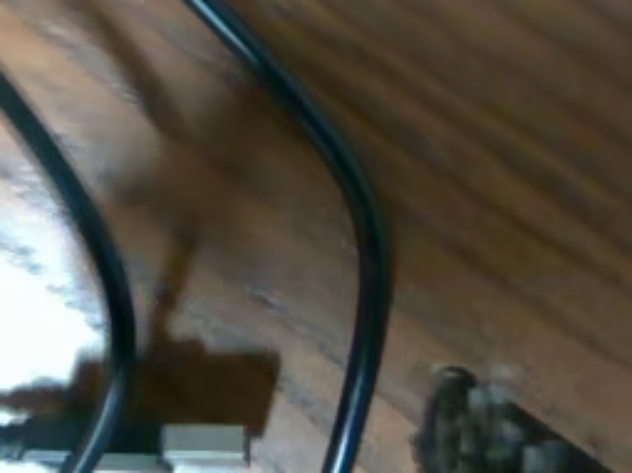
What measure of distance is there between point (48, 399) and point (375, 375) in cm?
5.3

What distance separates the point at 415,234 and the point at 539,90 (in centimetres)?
2.7

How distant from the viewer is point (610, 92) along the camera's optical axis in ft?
0.410

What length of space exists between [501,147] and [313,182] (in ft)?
0.090

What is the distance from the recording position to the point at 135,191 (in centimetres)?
12.6

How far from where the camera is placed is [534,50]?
12.3 cm

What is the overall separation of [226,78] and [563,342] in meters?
0.064

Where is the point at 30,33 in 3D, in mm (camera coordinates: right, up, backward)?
(-45, 32, -121)

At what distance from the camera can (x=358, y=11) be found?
4.79 inches

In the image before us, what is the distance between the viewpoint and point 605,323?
131 mm

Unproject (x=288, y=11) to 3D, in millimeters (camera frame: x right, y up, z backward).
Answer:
(-4, 34, -121)

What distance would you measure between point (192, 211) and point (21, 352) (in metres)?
0.038

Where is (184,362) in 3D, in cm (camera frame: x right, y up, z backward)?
(-2.1, -2.0, -13.1)

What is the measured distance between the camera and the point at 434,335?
13.1cm

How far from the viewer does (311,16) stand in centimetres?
12.2

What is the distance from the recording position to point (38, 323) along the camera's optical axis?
0.129 metres

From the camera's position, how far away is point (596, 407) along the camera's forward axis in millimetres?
133

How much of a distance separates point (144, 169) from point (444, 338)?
5.3 cm
